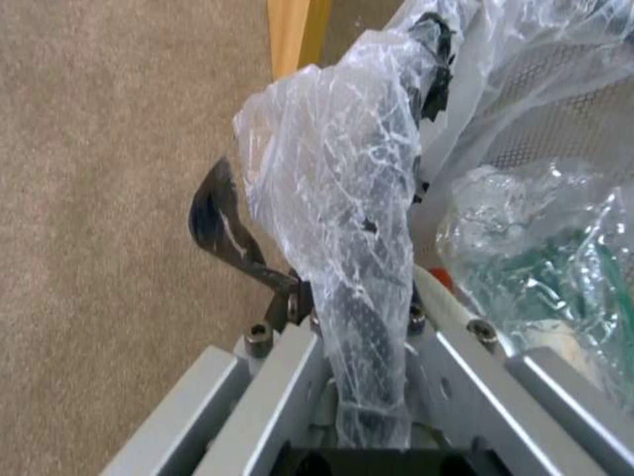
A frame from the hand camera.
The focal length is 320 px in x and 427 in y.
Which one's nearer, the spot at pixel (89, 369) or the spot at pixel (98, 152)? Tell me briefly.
The spot at pixel (89, 369), it seems.

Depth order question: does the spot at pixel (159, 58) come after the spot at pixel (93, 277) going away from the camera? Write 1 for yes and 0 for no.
1

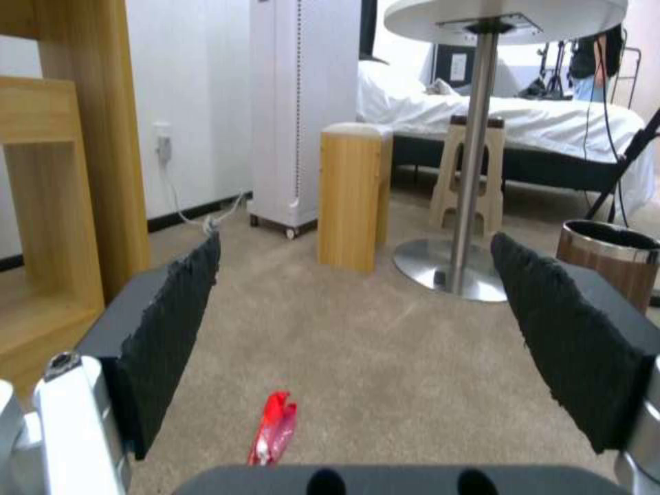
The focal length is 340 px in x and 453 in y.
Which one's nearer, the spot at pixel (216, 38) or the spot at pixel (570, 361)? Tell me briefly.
The spot at pixel (570, 361), it seems.

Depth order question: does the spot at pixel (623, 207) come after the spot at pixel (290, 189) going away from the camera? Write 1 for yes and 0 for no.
1

